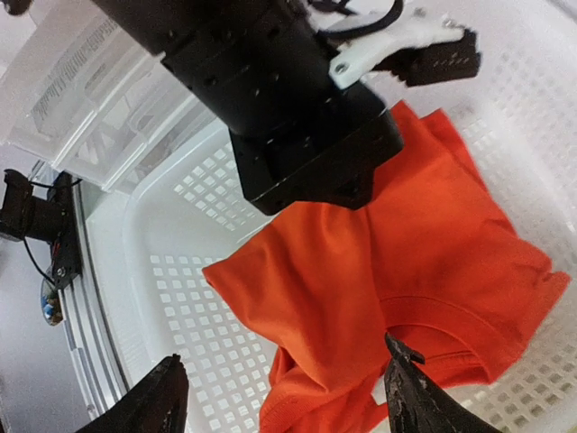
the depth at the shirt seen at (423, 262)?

18.6 centimeters.

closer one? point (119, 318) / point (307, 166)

Point (307, 166).

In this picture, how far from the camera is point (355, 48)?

11.4 centimeters.

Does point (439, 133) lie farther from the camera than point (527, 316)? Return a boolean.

True

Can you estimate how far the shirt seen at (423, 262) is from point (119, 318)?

33.9 centimeters.

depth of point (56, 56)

16.3 centimeters.

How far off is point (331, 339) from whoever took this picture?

17.3 centimeters.

